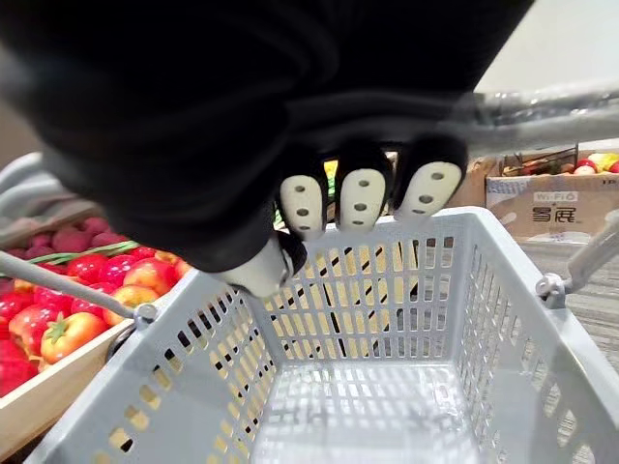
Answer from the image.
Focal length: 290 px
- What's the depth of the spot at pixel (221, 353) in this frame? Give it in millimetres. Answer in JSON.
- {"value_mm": 274}
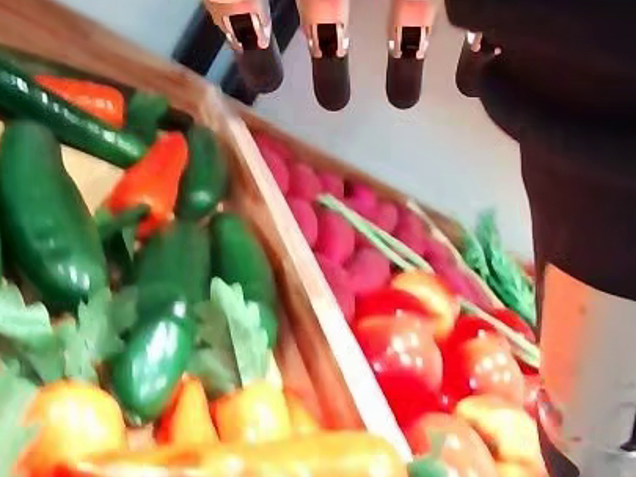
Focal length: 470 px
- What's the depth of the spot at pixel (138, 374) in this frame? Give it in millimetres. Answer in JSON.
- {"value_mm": 239}
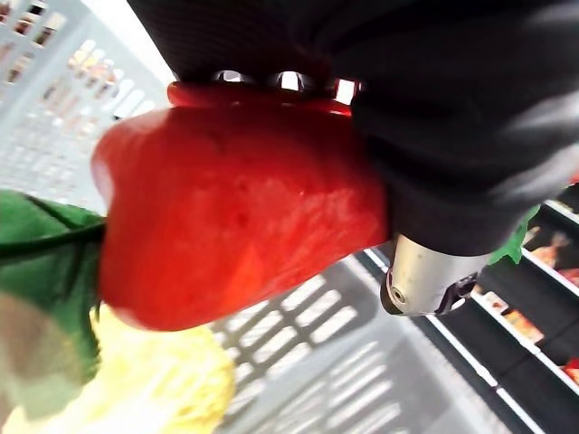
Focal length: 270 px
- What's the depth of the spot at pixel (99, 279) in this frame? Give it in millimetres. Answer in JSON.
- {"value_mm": 63}
